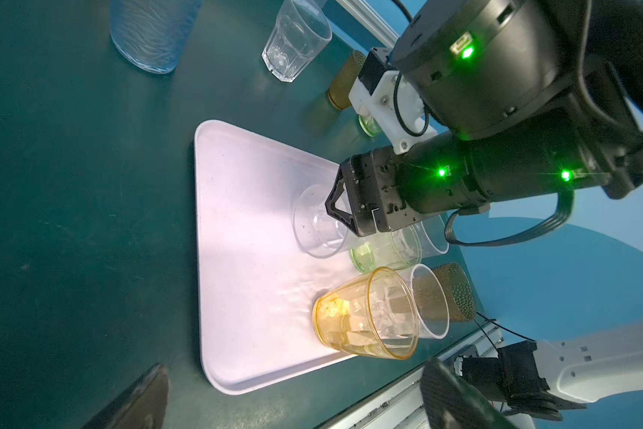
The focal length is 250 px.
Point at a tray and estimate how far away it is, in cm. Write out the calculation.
Position in the image: (261, 286)
Edge pixels: (274, 141), (281, 380)
Size in the image = sqrt((281 - 274)^2 + (380 - 141)^2) = 239 px
Real size ≈ 26.7 cm
Depth = focal length * real size / size in the image = 250 * 26.7 / 239 = 27.9 cm
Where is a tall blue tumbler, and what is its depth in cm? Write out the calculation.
Position in the image: (154, 8)
Edge pixels: (110, 27), (192, 27)
Size in the image = 192 - 110 = 82 px
Real size ≈ 7.5 cm
Depth = focal length * real size / size in the image = 250 * 7.5 / 82 = 22.9 cm
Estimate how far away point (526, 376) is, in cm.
37.0
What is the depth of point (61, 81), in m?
0.213
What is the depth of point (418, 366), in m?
0.394
